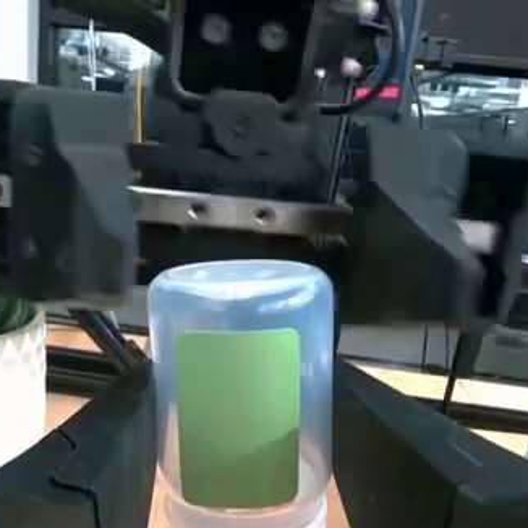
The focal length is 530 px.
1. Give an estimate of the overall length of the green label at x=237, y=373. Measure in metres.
About 0.031 metres
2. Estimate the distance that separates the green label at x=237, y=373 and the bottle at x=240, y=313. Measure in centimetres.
About 1.0 centimetres
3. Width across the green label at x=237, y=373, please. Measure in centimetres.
About 2.1 centimetres
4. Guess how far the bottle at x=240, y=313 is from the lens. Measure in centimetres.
About 9.0 centimetres
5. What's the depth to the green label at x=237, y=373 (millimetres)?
About 89 millimetres
